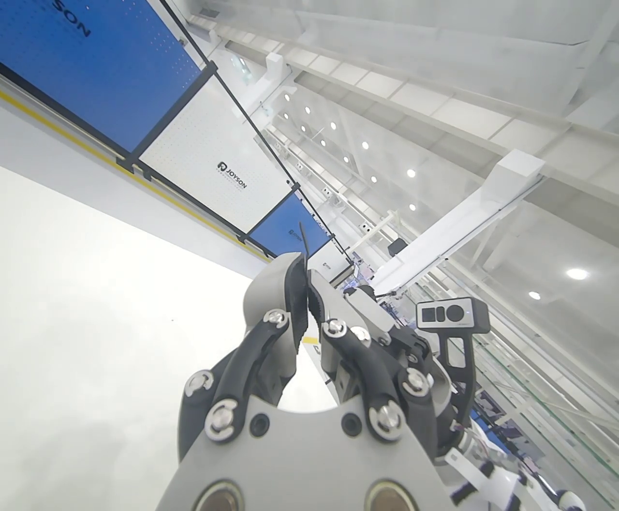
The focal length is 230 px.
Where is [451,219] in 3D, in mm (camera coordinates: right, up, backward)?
(1940, 684, -2883)

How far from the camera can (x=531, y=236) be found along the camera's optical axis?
3002 millimetres

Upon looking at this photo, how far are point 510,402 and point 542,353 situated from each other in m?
1.237

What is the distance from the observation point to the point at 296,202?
8.971 ft

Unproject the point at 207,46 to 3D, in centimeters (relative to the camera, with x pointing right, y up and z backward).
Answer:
(-252.6, 578.7, -547.6)

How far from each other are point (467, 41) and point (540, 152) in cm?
153.5

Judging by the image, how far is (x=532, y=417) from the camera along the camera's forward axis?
389.5 cm

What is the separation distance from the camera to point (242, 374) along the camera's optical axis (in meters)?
0.072

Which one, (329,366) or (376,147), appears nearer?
(329,366)

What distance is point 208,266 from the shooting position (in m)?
0.555

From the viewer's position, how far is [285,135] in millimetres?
6165

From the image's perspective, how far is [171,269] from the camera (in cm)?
43.7

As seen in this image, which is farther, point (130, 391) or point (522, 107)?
point (522, 107)

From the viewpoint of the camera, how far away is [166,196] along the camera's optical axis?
2024 millimetres

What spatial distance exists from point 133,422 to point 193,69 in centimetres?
217.3

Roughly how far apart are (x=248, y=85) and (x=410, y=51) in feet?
12.684

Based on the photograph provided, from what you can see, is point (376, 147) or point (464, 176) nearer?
point (464, 176)
